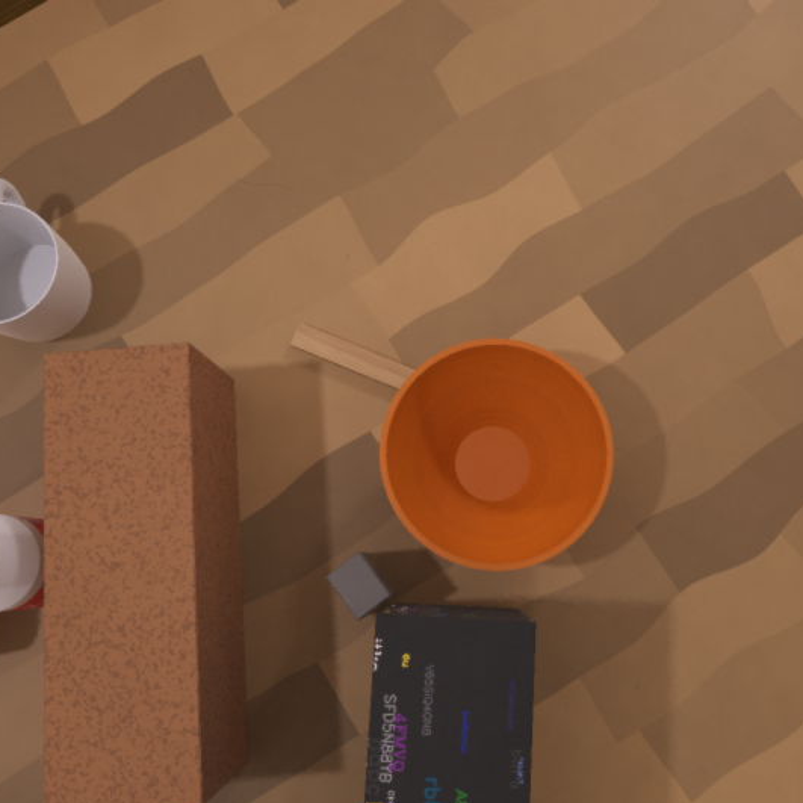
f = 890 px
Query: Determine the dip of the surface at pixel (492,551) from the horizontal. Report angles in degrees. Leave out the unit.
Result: 61
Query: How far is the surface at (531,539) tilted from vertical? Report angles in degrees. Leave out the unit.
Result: 31
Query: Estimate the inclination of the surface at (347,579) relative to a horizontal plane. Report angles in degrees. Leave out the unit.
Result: 0
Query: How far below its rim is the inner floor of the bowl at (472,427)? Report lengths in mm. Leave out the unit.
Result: 63
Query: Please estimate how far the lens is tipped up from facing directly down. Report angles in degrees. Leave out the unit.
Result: 11
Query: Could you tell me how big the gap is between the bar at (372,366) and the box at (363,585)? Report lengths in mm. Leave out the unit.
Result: 109
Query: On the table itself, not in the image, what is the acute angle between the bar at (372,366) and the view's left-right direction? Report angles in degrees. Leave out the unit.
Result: 23
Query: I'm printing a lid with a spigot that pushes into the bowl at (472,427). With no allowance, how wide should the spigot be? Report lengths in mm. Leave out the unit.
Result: 132
